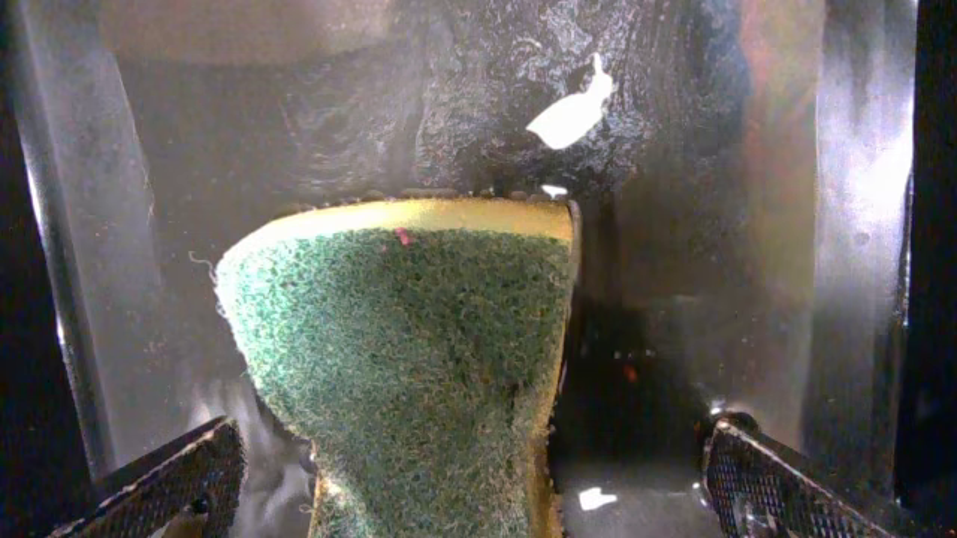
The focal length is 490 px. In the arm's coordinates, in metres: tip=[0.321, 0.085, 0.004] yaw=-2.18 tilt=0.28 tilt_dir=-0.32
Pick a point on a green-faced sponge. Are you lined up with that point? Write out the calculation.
Green-faced sponge: at (411, 344)
Going straight down, the gripper lands at: (474, 439)
Offset right in the image ≈ -0.012 m
Offset up in the image ≈ 0.019 m
Image right, in the arm's axes = (cos(yaw), sin(yaw)) = (cos(-2.18), sin(-2.18)) = (-0.572, -0.820)
Image up, in the arm's axes = (-sin(yaw), cos(yaw)) = (0.820, -0.572)
Move = offset right · image right + offset up · image up = -0.012 · (-0.572, -0.820) + 0.019 · (0.820, -0.572) = (0.022, -0.001) m
Goal = tip + move = (0.321, 0.085) + (0.022, -0.001) = (0.343, 0.084) m
Distance to move = √(0.022² + (-0.001)²) = 0.022 m
Lined up (within 0.02 m)? 0.022 ≥ 0.02, so no
